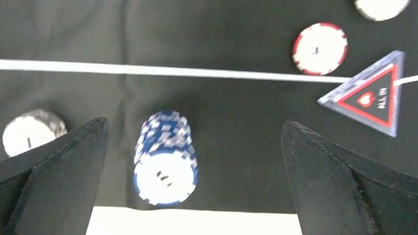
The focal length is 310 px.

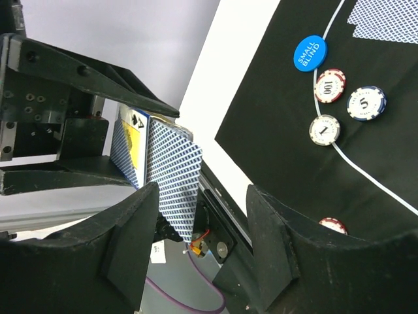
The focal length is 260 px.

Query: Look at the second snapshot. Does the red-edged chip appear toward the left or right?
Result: Right
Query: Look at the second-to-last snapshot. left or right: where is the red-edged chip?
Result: Right
